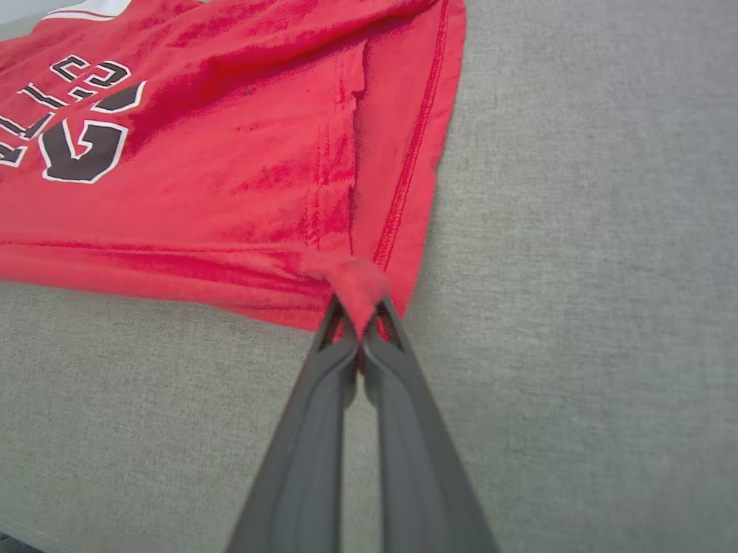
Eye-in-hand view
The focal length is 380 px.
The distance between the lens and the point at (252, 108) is 22.7 centimetres.
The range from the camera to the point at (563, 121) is 19.4 centimetres.
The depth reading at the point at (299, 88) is 22.7 centimetres.
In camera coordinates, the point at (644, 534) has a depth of 13.6 centimetres.
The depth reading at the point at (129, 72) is 26.8 centimetres.
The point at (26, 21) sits 42.0 centimetres from the camera.
